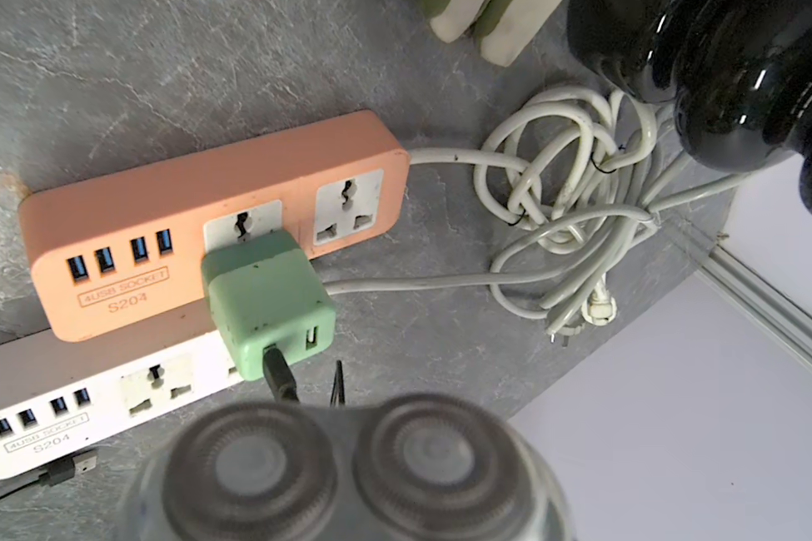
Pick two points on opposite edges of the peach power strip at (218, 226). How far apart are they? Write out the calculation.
True size ≈ 15.5 cm
Edges: (31, 273), (406, 179)
Size in the image = √((406 − 31)² + (273 − 179)²) = 387 px
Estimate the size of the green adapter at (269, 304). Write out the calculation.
True size ≈ 4.9 cm
Edges: (243, 243), (295, 361)
Size in the image = √((295 − 243)² + (361 − 243)²) = 129 px
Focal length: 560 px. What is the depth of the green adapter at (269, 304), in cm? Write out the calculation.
Depth = focal length × true size / size in the image = 560 × 4.9 / 129 = 21.3 cm
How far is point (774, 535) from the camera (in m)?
0.62
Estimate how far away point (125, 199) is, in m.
0.21
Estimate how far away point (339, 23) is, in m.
0.23
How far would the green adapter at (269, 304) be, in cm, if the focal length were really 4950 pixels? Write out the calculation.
Depth = focal length × true size / size in the image = 4950 × 4.9 / 129 = 188.0 cm
